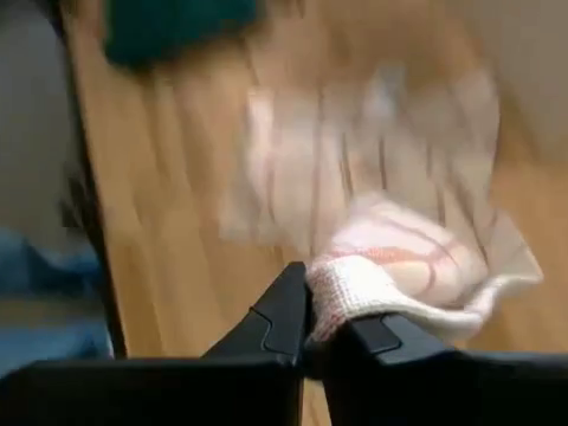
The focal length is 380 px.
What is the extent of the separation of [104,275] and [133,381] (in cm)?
55.2

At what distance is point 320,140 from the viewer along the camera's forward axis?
497 millimetres

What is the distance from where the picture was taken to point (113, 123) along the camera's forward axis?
1.879 ft

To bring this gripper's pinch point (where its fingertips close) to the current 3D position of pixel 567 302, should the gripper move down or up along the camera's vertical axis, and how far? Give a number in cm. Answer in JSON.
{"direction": "down", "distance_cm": 7.5}

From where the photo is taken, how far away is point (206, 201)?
0.52 m

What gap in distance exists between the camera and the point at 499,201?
437mm

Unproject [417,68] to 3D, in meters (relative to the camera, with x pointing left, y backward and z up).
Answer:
(-0.169, -0.489, 0.184)

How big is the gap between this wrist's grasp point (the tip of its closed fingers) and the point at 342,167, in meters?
0.39

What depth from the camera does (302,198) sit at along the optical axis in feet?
1.60

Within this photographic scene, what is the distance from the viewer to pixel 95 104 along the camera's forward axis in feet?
1.93

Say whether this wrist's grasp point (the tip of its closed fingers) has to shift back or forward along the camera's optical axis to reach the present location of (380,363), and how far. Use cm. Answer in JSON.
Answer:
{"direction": "back", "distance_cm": 5.3}

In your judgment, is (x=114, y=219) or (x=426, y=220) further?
(x=114, y=219)

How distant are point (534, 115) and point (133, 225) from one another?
519mm

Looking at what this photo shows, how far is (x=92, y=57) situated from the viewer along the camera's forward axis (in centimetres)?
60.7

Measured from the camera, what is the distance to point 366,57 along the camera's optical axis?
0.51 metres

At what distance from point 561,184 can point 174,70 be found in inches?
20.62

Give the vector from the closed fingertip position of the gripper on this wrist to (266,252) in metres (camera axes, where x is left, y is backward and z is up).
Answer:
(0.030, -0.373, -0.031)

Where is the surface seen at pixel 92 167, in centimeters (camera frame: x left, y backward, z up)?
(28.7, -56.5, 6.8)

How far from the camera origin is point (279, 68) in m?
0.53

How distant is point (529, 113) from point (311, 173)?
0.844 ft

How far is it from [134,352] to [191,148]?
0.28 meters

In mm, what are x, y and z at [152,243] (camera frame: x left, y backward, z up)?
(181, -520, -41)

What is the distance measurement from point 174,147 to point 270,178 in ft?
0.50
